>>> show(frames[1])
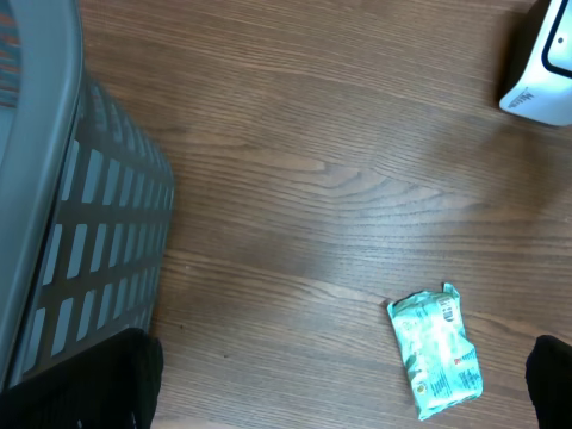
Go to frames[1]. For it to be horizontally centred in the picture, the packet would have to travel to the left.
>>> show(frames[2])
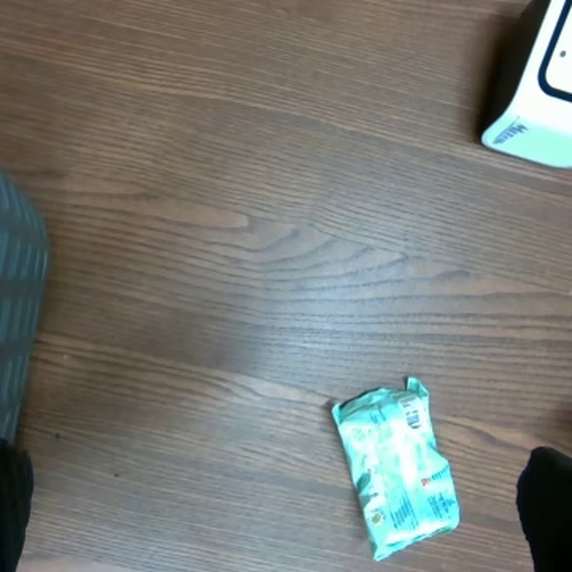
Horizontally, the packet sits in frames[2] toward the right.
